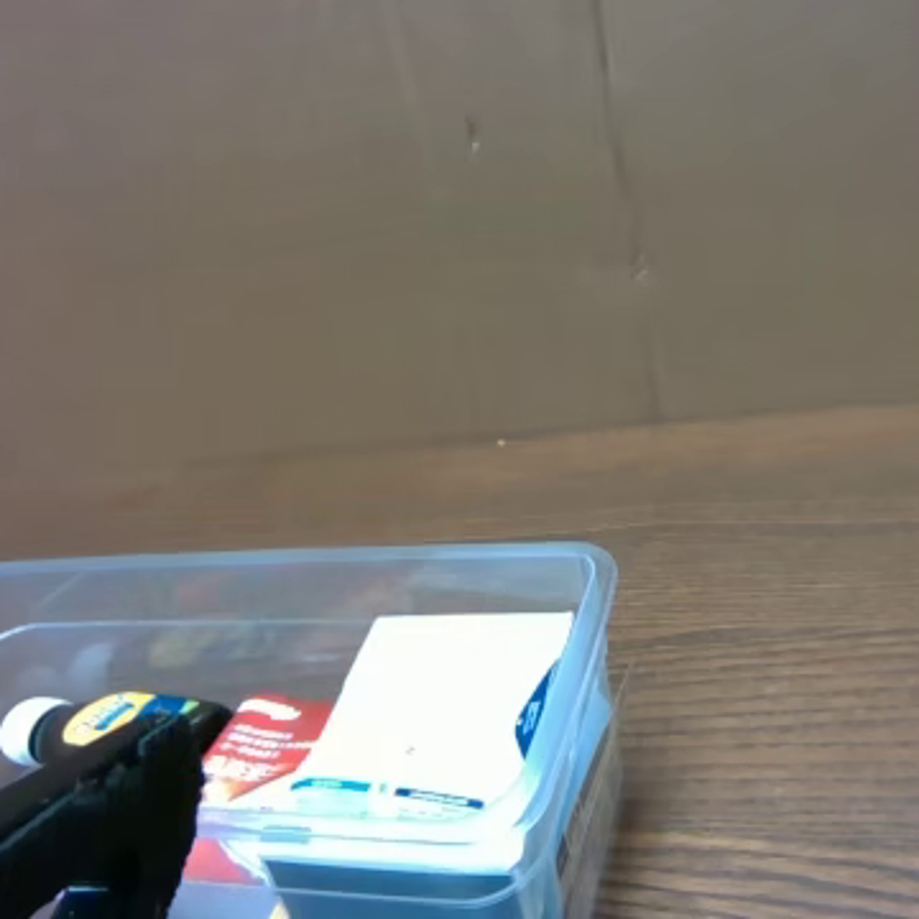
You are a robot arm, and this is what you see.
Only counting the approach direction, the container at <220, 626> is forward of the fingertip plane by 23.5 cm.
The side offset from the fingertips to the container at <220, 626> works out to 16.4 cm left.
